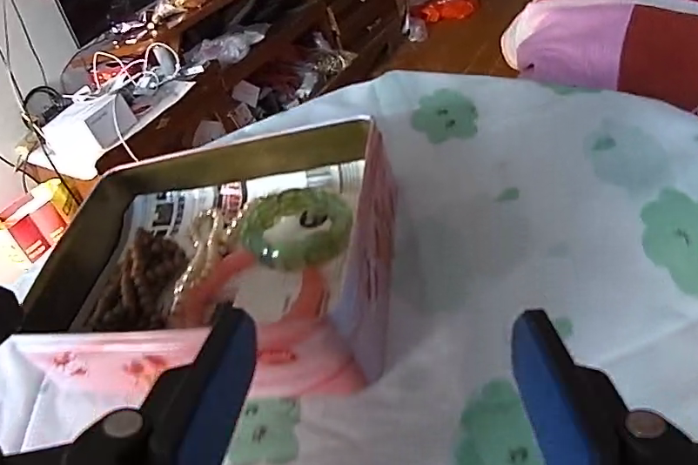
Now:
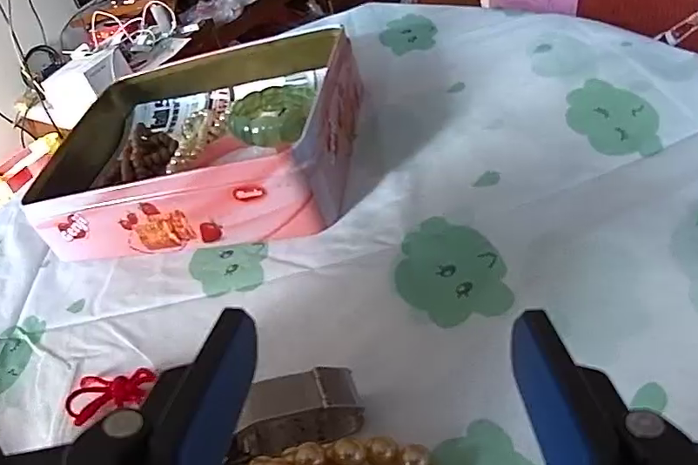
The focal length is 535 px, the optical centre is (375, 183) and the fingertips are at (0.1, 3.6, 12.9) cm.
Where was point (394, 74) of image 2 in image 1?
[432, 172]
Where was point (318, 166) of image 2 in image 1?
[358, 327]
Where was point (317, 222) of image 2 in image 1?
[357, 381]
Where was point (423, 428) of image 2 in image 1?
out of view
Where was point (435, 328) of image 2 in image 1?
out of view
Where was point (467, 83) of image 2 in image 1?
[521, 188]
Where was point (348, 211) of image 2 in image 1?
[393, 364]
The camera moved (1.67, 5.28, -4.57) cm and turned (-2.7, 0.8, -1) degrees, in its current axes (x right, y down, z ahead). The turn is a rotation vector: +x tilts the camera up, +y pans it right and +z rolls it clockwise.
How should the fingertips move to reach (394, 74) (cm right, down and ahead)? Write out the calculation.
Match in image 1: (432, 172)
Lens distortion: small
With the camera's turn undone = (432, 172) rotated by (2.7, -0.8, 1) degrees = (425, 148)
Disparity in y = 148 - 74 = 74 px
Pixels from centre = 148 - 183 = -35 px
Depth = (focal length × move down - pixels from centre × move ahead) / disparity = (535 × 5.28 - (-35) × (-4.57)) / 74 = (2824.8 - 159.95) / 74 = 2664.85 / 74 = 36.0 cm
Right of the camera = (x - centre x) × depth / focal length = (394 - 375) × 36.0 / 535 = 1.3 cm
Down from the camera = (y - centre y) × depth / focal length = (74 - 183) × 36.0 / 535 = -7.3 cm
From the fingertips = (right, down, depth) - fingertips = (1.3, -7.3, 36.0) - (0.1, 3.6, 12.9) = (1.2, -10.9, 23.1) cm
Between the fingers? no
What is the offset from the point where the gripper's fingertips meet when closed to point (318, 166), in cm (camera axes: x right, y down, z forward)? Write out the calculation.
Match in image 1: (358, 327)
Lens distortion: small
With the camera's turn undone = (358, 327) rotated by (2.7, -0.8, 1) degrees = (348, 300)
Disparity in y = 300 - 166 = 134 px
Pixels from centre = 300 - 183 = 117 px
Depth = (focal length × move down - pixels from centre × move ahead) / disparity = (535 × 5.28 - 117 × (-4.57)) / 134 = (2824.8 - (-534.69)) / 134 = 3359.49 / 134 = 25.1 cm
Right of the camera = (x - centre x) × depth / focal length = (318 - 375) × 25.1 / 535 = -2.7 cm
Down from the camera = (y - centre y) × depth / focal length = (166 - 183) × 25.1 / 535 = -0.8 cm
From the fingertips = (right, down, depth) - fingertips = (-2.7, -0.8, 25.1) - (0.1, 3.6, 12.9) = (-2.8, -4.4, 12.2) cm
Between the fingers? no
